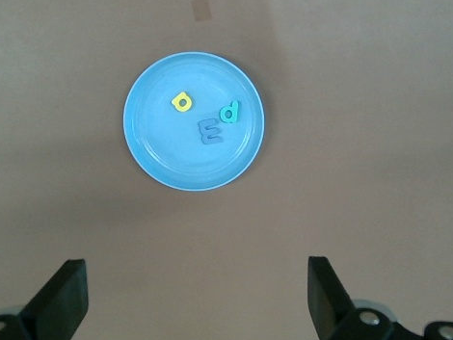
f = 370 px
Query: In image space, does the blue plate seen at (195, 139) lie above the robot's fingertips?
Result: Yes.
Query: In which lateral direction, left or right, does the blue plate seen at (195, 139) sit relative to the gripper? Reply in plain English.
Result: Left!
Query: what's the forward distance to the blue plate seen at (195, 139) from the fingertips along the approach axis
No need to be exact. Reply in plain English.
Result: Something like 0.38 meters.
